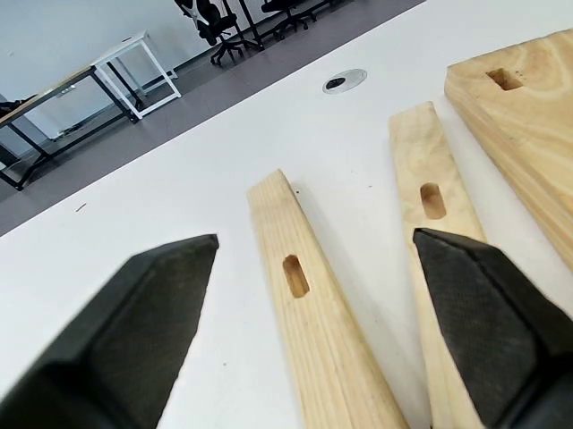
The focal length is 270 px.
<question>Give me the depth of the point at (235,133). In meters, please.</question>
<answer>around 0.376 meters</answer>
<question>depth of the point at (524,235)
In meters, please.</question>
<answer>around 0.155 meters</answer>
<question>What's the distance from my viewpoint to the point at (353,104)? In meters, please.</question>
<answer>around 0.319 meters</answer>
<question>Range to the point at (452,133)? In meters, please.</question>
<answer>around 0.229 meters</answer>
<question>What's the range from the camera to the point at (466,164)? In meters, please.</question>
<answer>around 0.202 meters</answer>
